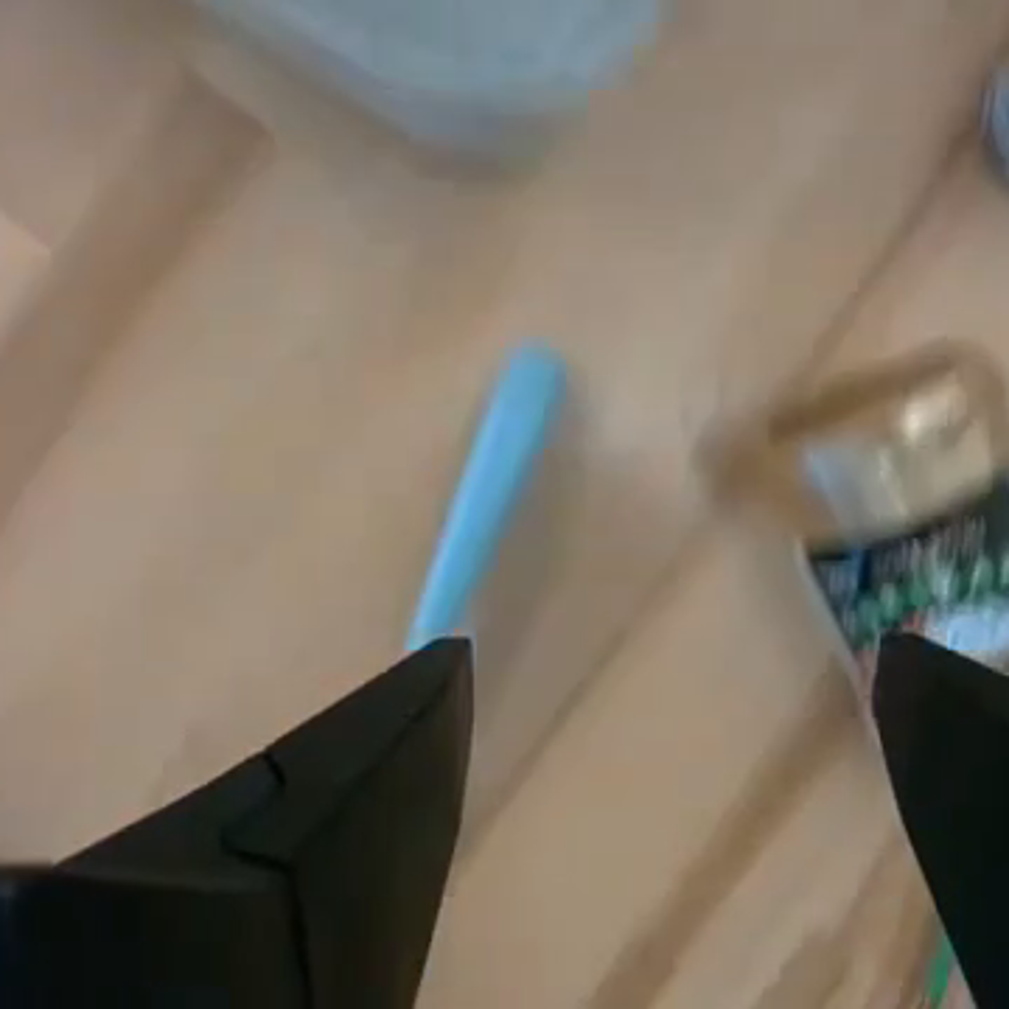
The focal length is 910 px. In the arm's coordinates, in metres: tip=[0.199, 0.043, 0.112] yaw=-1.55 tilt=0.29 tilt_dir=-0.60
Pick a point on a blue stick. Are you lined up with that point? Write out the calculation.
Blue stick: at (483, 489)
Going straight down, the gripper lands at: (553, 530)
Error right in the image ≈ -0.019 m
Error up in the image ≈ 0.012 m
Image right, in the arm's axes = (cos(yaw), sin(yaw)) = (cos(-1.55), sin(-1.55)) = (0.021, -1.000)
Image up, in the arm's axes = (-sin(yaw), cos(yaw)) = (1.000, 0.021)
Move = error right * image right + error up * image up = -0.019 * (0.021, -1.000) + 0.012 * (1.000, 0.021) = (0.012, 0.019) m
New position = tip + move = (0.199, 0.043) + (0.012, 0.019) = (0.211, 0.062) m
Length of the move = sqrt(0.012^2 + 0.019^2) = 0.022 m
Lined up (within 0.02 m)? 0.022 >= 0.02, so no
